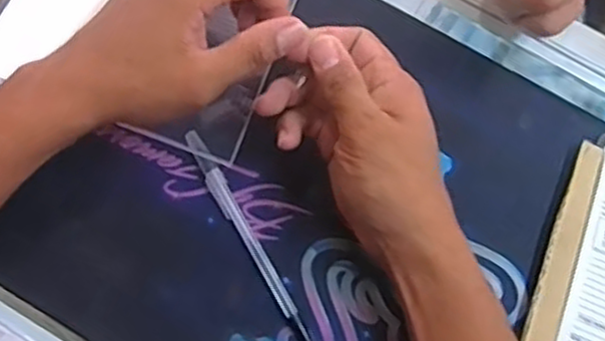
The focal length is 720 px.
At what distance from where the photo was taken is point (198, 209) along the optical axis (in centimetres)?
45.0

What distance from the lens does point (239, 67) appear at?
382mm

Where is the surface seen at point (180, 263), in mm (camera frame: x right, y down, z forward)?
(-75, 57, 443)

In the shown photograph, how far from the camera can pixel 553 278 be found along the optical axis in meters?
0.474

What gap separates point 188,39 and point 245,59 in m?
0.032

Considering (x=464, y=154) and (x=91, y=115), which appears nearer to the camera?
(x=91, y=115)

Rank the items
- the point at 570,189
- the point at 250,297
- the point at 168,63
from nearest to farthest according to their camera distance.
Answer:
the point at 168,63 → the point at 250,297 → the point at 570,189

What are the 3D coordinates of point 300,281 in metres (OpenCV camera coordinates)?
(-0.002, 0.068, 0.451)

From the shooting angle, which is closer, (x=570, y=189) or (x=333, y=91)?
(x=333, y=91)

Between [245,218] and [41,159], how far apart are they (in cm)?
13.1

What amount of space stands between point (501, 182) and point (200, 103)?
0.726 feet

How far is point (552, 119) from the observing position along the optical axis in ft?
1.691

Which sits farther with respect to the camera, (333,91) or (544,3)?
(544,3)

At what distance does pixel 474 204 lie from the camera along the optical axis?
19.43 inches

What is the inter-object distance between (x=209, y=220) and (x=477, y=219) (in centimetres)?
17.7

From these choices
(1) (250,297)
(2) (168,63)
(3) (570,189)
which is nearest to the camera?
(2) (168,63)

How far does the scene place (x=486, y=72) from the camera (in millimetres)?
536

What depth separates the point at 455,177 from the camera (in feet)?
1.638

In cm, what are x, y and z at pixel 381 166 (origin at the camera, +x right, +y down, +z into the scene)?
(4.2, -0.2, 39.4)

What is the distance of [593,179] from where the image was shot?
49.2cm

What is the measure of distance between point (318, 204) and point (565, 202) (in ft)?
0.530

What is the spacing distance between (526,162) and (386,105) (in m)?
0.137

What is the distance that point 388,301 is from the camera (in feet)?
1.501
